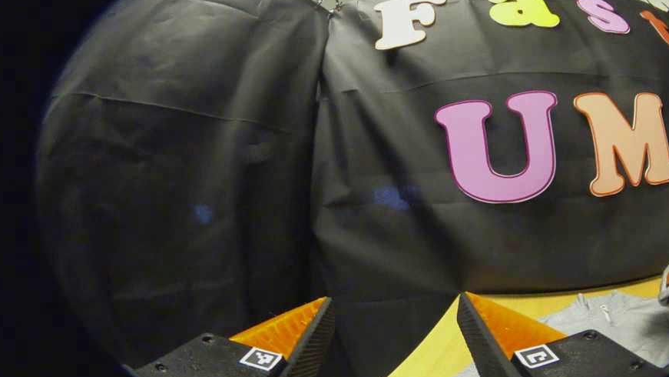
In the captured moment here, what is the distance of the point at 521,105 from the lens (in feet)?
1.481

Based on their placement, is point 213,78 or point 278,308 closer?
point 213,78

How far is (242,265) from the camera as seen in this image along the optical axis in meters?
0.476

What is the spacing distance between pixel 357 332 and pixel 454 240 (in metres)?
0.491

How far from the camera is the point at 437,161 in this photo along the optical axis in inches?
23.88

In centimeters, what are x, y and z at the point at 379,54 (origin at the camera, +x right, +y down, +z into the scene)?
(12.0, -50.8, 70.1)

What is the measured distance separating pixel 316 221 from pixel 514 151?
59.1cm

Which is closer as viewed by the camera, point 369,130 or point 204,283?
point 204,283

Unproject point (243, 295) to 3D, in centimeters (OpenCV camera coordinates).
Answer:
(-20.8, 24.9, 45.4)

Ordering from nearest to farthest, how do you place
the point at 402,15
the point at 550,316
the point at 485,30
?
the point at 550,316
the point at 485,30
the point at 402,15

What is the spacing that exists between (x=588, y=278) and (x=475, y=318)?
675 mm

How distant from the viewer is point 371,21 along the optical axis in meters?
0.732

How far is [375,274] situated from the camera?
27.03 inches

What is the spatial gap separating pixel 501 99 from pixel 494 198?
0.299 metres

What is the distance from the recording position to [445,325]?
18.92 inches

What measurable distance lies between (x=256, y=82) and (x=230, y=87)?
8.3cm

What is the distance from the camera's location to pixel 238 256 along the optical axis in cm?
47.2

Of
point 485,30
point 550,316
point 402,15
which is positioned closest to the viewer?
point 550,316

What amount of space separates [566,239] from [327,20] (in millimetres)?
1233

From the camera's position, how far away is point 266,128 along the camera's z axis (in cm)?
58.2

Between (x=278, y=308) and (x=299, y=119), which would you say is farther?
(x=299, y=119)

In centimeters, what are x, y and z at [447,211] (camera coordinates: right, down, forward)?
(29.6, 7.0, 59.8)

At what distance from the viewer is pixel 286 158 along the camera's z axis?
644 mm
